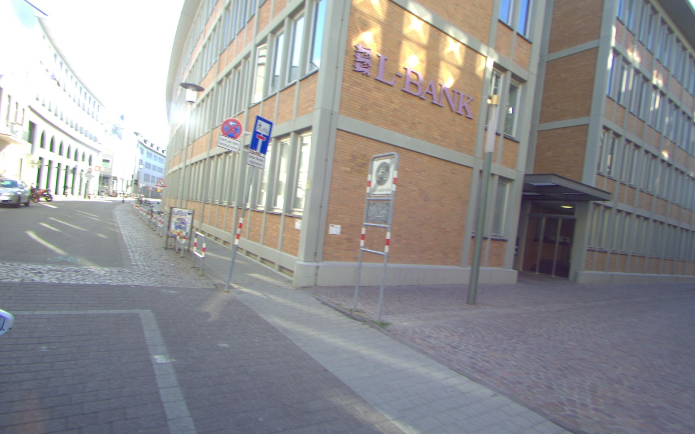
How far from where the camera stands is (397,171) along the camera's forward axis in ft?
18.0

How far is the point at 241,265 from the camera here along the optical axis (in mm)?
9408

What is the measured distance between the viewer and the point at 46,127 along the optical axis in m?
38.8

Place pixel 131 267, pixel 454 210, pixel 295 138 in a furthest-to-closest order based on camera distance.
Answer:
pixel 454 210 → pixel 295 138 → pixel 131 267

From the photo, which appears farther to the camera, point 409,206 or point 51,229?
point 51,229

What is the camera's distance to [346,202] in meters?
8.30

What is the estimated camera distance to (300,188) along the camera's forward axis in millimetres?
8626

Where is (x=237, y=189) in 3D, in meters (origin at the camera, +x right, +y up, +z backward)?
(-3.74, 1.21, -11.98)

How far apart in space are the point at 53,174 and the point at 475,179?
51110 millimetres

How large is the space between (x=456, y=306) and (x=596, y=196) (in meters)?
9.50

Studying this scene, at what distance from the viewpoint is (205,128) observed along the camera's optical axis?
1817cm

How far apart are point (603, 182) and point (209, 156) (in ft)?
57.2

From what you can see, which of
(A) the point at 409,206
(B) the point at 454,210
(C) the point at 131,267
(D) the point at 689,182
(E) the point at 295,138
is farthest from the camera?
(D) the point at 689,182

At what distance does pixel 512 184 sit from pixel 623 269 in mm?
10373

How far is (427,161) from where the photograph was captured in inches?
379

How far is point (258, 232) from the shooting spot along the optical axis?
10.3 meters

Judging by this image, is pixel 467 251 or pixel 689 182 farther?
pixel 689 182

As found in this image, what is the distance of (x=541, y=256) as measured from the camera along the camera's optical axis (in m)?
16.6

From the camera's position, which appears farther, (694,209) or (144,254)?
(694,209)

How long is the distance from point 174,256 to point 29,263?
135 inches

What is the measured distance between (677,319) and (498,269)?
14.5 feet

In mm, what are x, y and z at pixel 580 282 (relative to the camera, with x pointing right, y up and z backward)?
(9656, -2244, -14933)

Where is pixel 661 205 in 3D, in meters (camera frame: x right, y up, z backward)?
(17.43, 1.14, -19.92)
